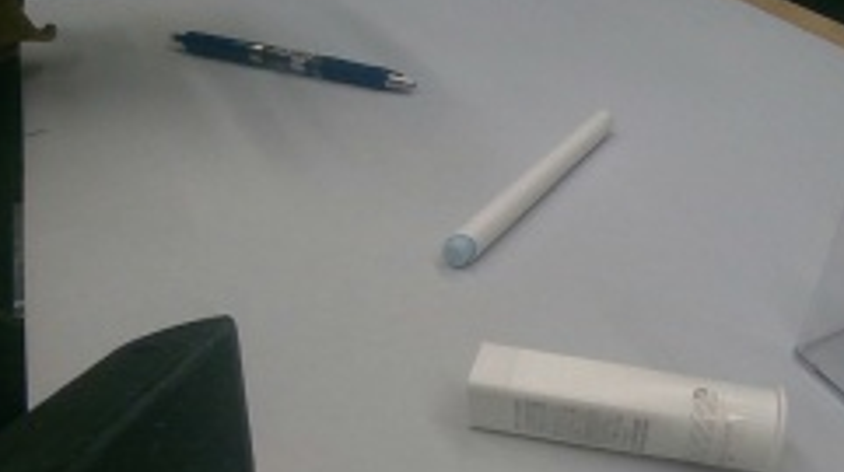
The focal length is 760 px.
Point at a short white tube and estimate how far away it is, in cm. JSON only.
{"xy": [551, 396], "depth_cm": 21.3}
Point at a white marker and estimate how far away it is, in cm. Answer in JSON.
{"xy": [523, 194], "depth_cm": 32.0}
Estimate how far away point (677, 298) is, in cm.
28.6
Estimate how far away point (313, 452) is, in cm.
21.4
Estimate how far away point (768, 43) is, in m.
0.53
